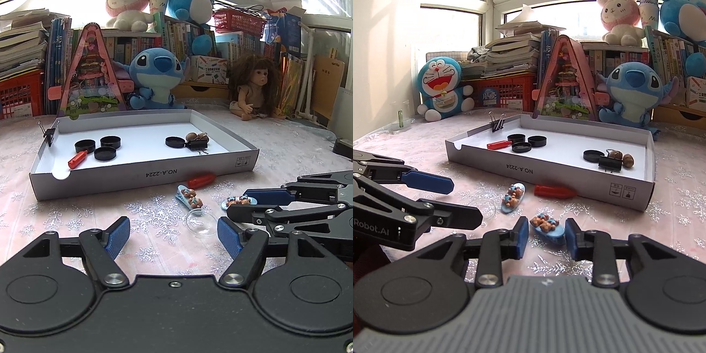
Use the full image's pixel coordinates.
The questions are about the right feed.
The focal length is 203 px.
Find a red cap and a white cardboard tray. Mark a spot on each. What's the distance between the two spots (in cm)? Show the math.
Red cap: at (554, 191), depth ≈ 21.8 cm
White cardboard tray: at (572, 179), depth ≈ 21.6 cm
Gap across the image ≈ 2.3 cm
Depth gap = 21.8 - 21.6 = 0.2 cm
Total distance = sqrt(gap across the image^2 + depth gap^2) = sqrt(2.3^2 + 0.2^2) = 2.3 cm
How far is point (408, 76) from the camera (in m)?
0.55
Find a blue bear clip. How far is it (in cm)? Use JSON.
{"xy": [513, 200], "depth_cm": 19.9}
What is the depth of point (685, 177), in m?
0.26
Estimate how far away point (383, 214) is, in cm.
7.8
